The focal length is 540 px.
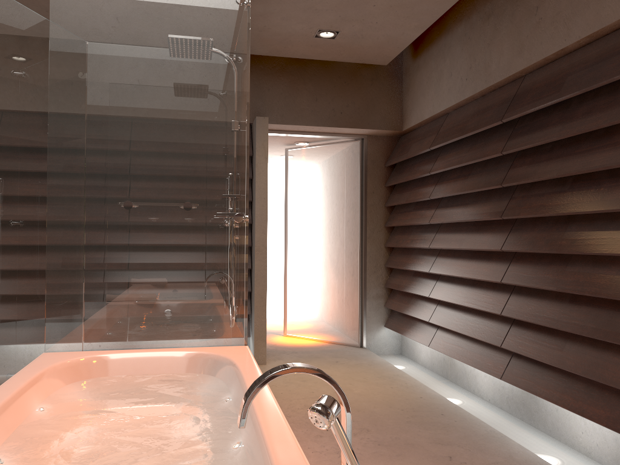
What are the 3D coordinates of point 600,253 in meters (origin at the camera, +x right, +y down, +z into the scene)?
(1.29, 0.10, 2.39)

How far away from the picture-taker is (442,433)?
110 inches

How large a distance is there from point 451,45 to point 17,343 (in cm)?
341

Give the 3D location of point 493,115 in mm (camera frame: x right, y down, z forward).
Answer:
(1132, -718, 3307)

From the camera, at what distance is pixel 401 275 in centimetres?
482

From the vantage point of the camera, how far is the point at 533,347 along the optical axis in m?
2.89

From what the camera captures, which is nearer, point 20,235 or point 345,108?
point 20,235

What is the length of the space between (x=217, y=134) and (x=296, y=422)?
161 cm

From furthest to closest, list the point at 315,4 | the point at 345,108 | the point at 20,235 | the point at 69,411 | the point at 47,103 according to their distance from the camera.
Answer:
the point at 345,108 → the point at 315,4 → the point at 47,103 → the point at 20,235 → the point at 69,411

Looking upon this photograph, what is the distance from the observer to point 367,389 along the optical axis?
3640 millimetres

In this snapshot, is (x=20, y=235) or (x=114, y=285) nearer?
(x=114, y=285)

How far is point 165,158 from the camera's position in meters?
2.51

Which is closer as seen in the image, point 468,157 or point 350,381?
point 468,157

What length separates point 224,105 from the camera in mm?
2567

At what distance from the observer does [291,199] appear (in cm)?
559

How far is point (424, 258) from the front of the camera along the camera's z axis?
4312 mm

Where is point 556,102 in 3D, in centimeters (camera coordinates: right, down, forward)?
(124, -65, 270)

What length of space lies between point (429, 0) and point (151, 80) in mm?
1853

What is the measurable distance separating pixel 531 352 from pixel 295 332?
9.82 feet

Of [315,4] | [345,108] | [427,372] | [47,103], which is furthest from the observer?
[345,108]

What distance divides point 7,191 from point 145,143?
78cm

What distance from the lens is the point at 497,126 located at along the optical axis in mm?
3420

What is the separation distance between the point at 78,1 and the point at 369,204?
3169 mm
